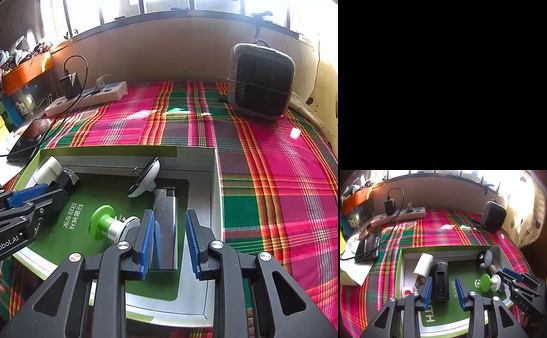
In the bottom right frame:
Query: How much more remote from the camera is the power strip located at [398, 215] than the white charger plug located at [424, 265]?
Result: My estimate is 13 cm.
Query: How much depth separates the surface at [403, 251] from the round black fob located at [484, 259]?
Result: 2 cm farther.
Query: distance from the power strip located at [398, 215] to the surface at [449, 315]?
Result: 35 cm
Query: Camera-to-surface at [394, 299] range?
Result: I'd say 6 cm.
